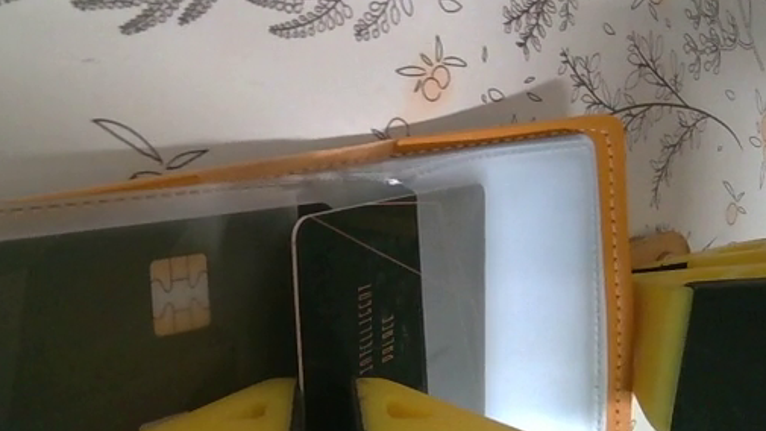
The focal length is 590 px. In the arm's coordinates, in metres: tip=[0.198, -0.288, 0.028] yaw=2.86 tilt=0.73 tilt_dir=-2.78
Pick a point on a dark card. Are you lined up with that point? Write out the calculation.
Dark card: at (379, 281)
Spot straight below the gripper: (327, 407)
Error right in the picture ≈ 0.009 m
Error up in the picture ≈ 0.019 m
Picture right, in the arm's axes = (cos(yaw), sin(yaw)) = (cos(2.86), sin(2.86)) = (-0.961, 0.278)
Picture up, in the arm's axes = (-sin(yaw), cos(yaw)) = (-0.278, -0.961)
Move = error right × picture right + error up × picture up = 0.009 × (-0.961, 0.278) + 0.019 × (-0.278, -0.961) = (-0.014, -0.016) m
Target = tip + move = (0.198, -0.288) + (-0.014, -0.016) = (0.184, -0.304) m
Length of the move = √((-0.014)² + (-0.016)²) = 0.021 m
Lined up (within 0.02 m)? 0.021 ≥ 0.02, so no
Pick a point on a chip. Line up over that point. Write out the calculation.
Chip: at (181, 295)
Spot straight below the gripper: (327, 407)
Error right in the picture ≈ -0.022 m
Error up in the picture ≈ 0.020 m
Picture right, in the arm's axes = (cos(yaw), sin(yaw)) = (cos(2.86), sin(2.86)) = (-0.961, 0.278)
Picture up, in the arm's axes = (-sin(yaw), cos(yaw)) = (-0.278, -0.961)
Move = error right × picture right + error up × picture up = -0.022 × (-0.961, 0.278) + 0.020 × (-0.278, -0.961) = (0.016, -0.025) m
Target = tip + move = (0.198, -0.288) + (0.016, -0.025) = (0.214, -0.313) m
Length of the move = √(0.016² + (-0.025)²) = 0.030 m
Lined up to begin with (within 0.02 m)? 0.030 ≥ 0.02, so no
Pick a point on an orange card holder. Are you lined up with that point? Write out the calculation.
Orange card holder: at (511, 138)
Spot straight below the gripper: (327, 407)
Error right in the picture ≈ 0.047 m
Error up in the picture ≈ 0.043 m
Picture right, in the arm's axes = (cos(yaw), sin(yaw)) = (cos(2.86), sin(2.86)) = (-0.961, 0.278)
Picture up, in the arm's axes = (-sin(yaw), cos(yaw)) = (-0.278, -0.961)
Move = error right × picture right + error up × picture up = 0.047 × (-0.961, 0.278) + 0.043 × (-0.278, -0.961) = (-0.057, -0.028) m
Target = tip + move = (0.198, -0.288) + (-0.057, -0.028) = (0.141, -0.316) m
Length of the move = √((-0.057)² + (-0.028)²) = 0.064 m
Lined up (within 0.02 m)? 0.064 ≥ 0.02, so no
